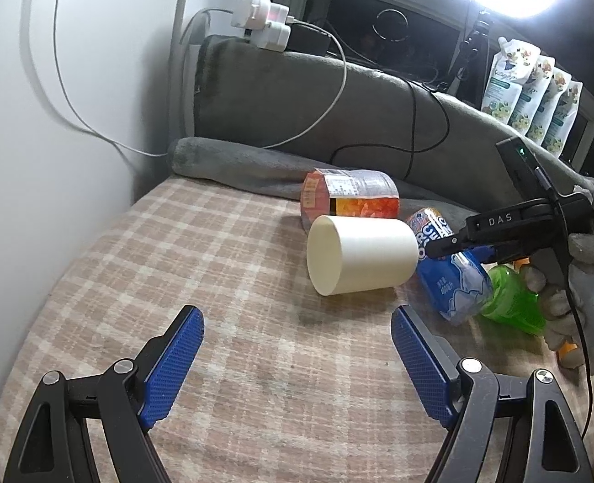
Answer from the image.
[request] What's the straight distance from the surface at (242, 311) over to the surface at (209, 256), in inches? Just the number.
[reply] 3.0
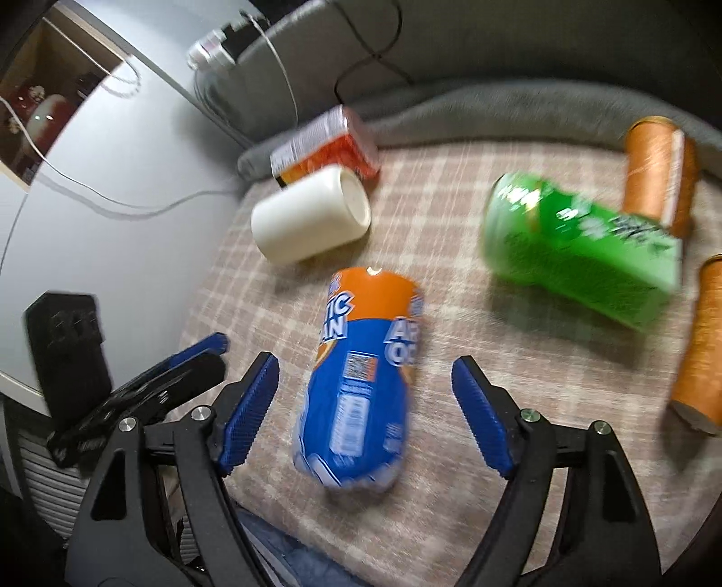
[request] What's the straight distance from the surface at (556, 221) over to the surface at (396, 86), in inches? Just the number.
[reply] 9.9
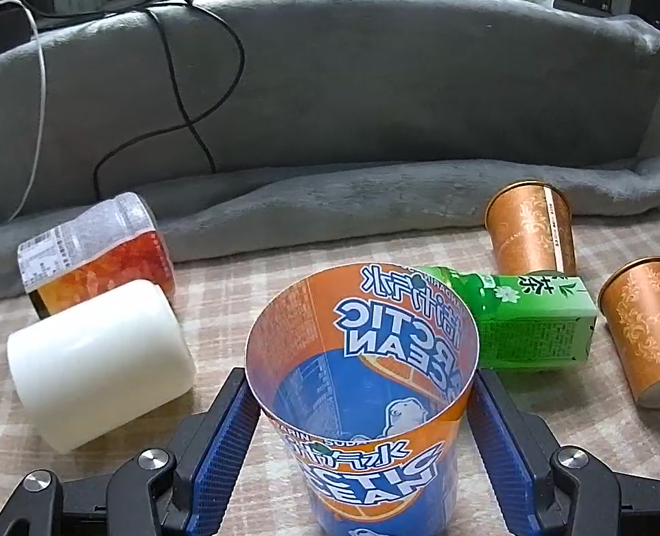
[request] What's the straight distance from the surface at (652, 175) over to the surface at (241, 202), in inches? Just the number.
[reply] 17.0
